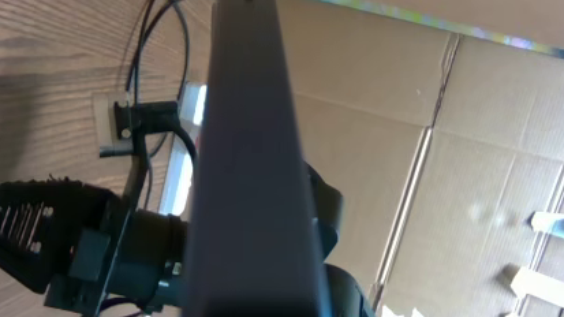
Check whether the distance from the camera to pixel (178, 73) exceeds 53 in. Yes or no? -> No
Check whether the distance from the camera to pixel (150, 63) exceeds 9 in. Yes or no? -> Yes
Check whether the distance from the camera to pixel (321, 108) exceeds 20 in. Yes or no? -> Yes
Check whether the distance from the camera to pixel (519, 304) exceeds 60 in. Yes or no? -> No
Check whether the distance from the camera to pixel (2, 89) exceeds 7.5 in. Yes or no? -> Yes
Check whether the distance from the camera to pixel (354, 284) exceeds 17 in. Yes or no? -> No
